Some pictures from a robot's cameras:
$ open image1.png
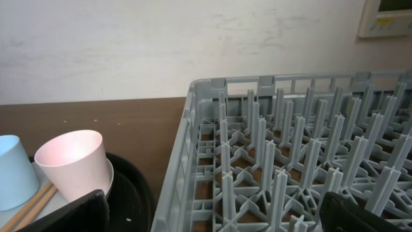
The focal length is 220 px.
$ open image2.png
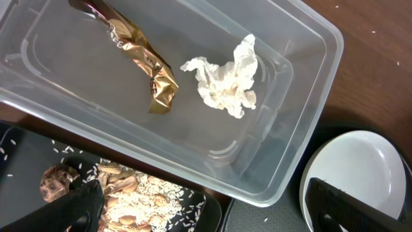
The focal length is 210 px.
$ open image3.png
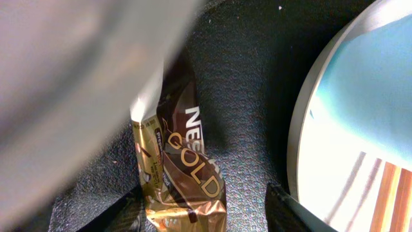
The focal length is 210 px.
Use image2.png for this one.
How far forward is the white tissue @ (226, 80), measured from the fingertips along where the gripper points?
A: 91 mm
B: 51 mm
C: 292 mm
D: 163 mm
D
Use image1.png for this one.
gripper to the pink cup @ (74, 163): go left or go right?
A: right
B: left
B
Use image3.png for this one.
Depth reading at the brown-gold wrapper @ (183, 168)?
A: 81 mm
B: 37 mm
A
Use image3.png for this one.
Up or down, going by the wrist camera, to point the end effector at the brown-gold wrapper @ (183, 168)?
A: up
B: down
A
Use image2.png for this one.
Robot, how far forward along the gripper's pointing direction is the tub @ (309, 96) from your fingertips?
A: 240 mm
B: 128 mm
B
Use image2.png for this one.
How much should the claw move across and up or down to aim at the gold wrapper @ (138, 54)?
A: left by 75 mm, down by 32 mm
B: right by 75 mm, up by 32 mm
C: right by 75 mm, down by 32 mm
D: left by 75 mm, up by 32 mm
D
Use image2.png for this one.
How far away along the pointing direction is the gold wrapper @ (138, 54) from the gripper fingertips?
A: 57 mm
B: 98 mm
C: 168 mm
C
